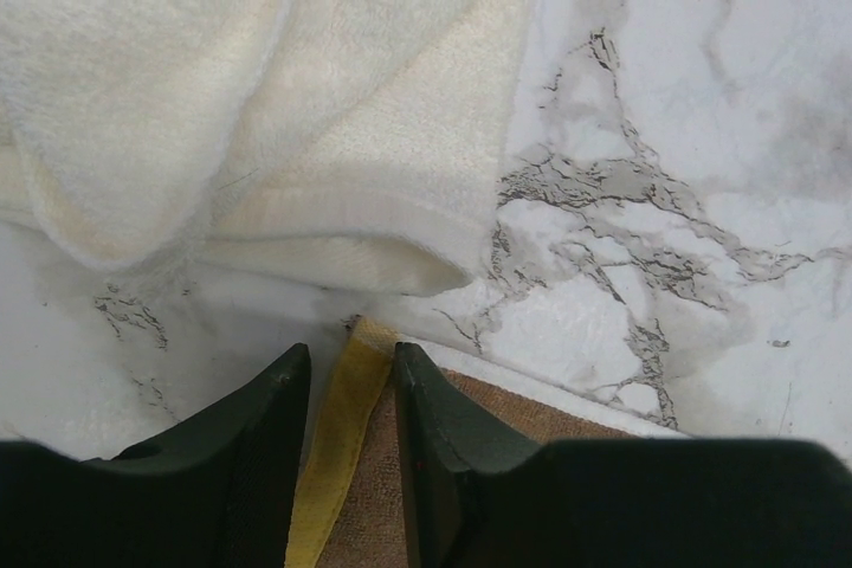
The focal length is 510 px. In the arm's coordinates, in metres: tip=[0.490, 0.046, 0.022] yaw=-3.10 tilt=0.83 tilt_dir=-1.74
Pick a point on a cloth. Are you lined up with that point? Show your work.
Cloth: at (344, 535)
Where the gripper would land if it went straight down: (349, 351)
Offset right in the picture ≈ -0.001 m
Offset up in the picture ≈ -0.057 m
Picture right, in the arm's axes = (cos(yaw), sin(yaw)) = (cos(-3.10), sin(-3.10)) = (-0.999, -0.042)
Picture up, in the arm's axes = (-sin(yaw), cos(yaw)) = (0.042, -0.999)
Move = offset right × picture right + offset up × picture up = -0.001 × (-0.999, -0.042) + (-0.057) × (0.042, -0.999) = (-0.001, 0.057) m
New position = tip + move = (0.490, 0.046) + (-0.001, 0.057) = (0.489, 0.103) m
Length of the move = √((-0.001)² + 0.057²) = 0.057 m
Lined up (within 0.02 m)? 0.057 ≥ 0.02, so no
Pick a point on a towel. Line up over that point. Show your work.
Towel: at (247, 135)
Where the gripper would land if it went straight down: (349, 351)
Offset right in the picture ≈ -0.029 m
Offset up in the picture ≈ 0.055 m
Picture right, in the arm's axes = (cos(yaw), sin(yaw)) = (cos(-3.10), sin(-3.10)) = (-0.999, -0.042)
Picture up, in the arm's axes = (-sin(yaw), cos(yaw)) = (0.042, -0.999)
Move = offset right × picture right + offset up × picture up = -0.029 × (-0.999, -0.042) + 0.055 × (0.042, -0.999) = (0.031, -0.054) m
New position = tip + move = (0.490, 0.046) + (0.031, -0.054) = (0.521, -0.008) m
Length of the move = √(0.031² + (-0.054)²) = 0.062 m
Lined up to begin with (within 0.02 m)? 0.062 ≥ 0.02, so no
